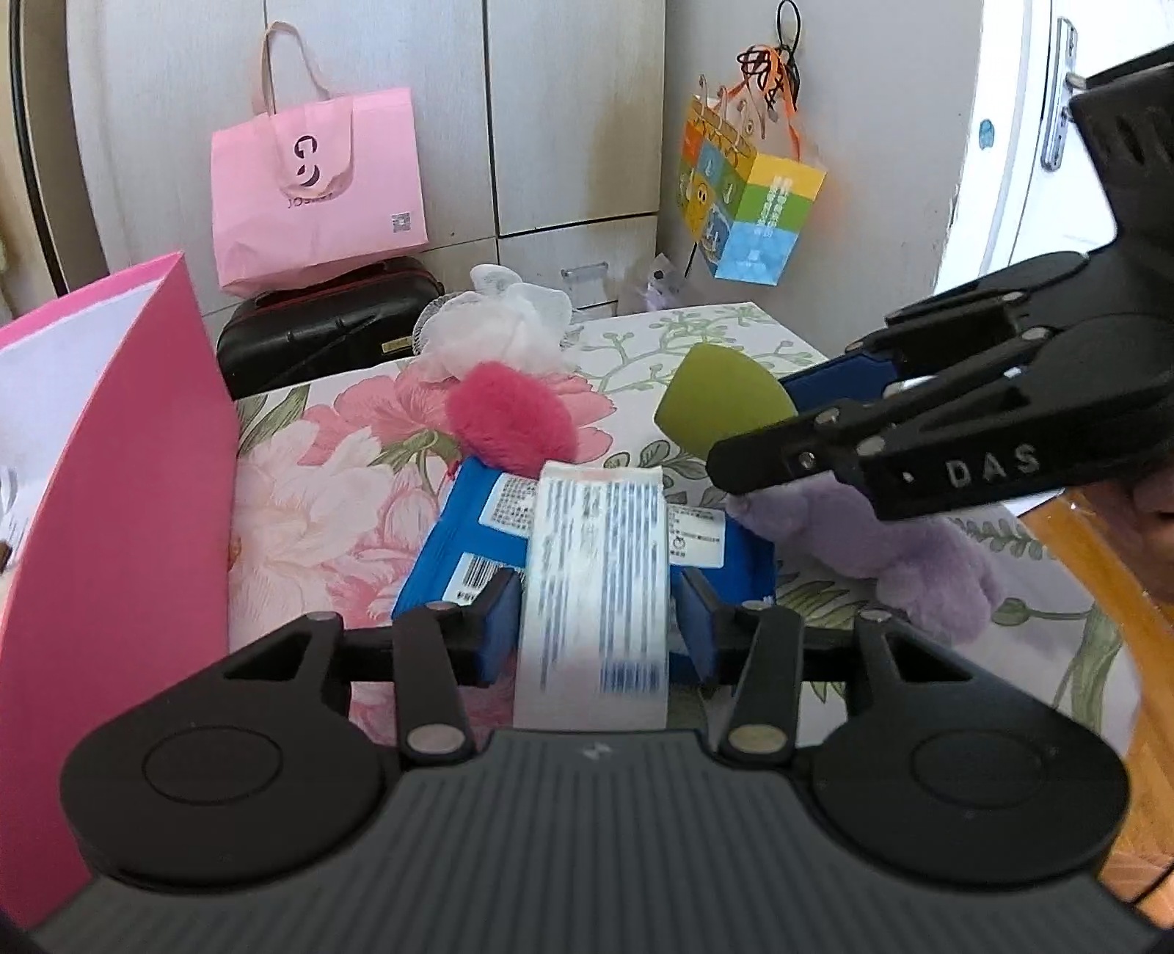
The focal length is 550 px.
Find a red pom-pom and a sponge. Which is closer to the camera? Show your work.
Red pom-pom: pixel (507, 419), depth ≈ 21.8 cm
Sponge: pixel (719, 395), depth ≈ 17.8 cm
Comparison: 17.8 < 21.8
Closer: sponge
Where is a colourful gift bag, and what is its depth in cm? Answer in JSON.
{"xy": [743, 200], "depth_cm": 62.5}
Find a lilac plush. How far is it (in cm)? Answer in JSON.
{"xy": [927, 568], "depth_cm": 16.7}
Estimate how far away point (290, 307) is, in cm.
67.7
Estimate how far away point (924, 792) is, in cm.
4.4
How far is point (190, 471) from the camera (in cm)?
17.6
